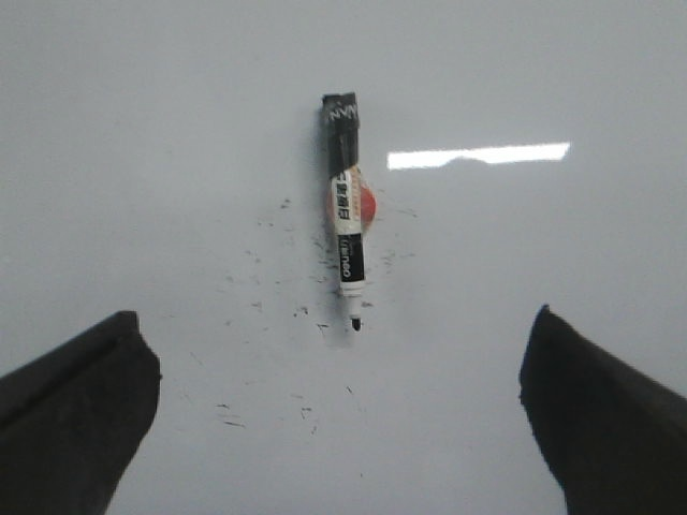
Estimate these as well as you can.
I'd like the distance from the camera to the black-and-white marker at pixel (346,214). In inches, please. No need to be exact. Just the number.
12

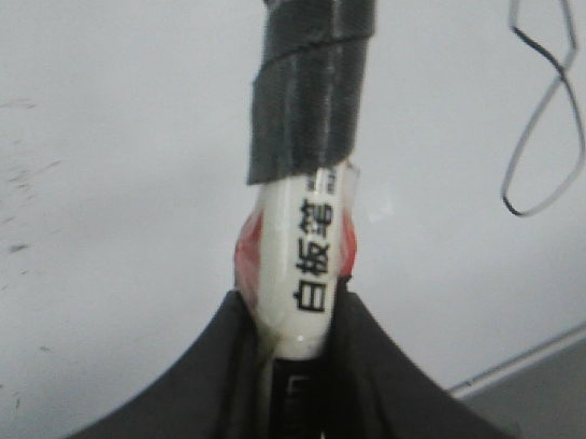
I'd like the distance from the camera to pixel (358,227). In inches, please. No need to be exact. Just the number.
11

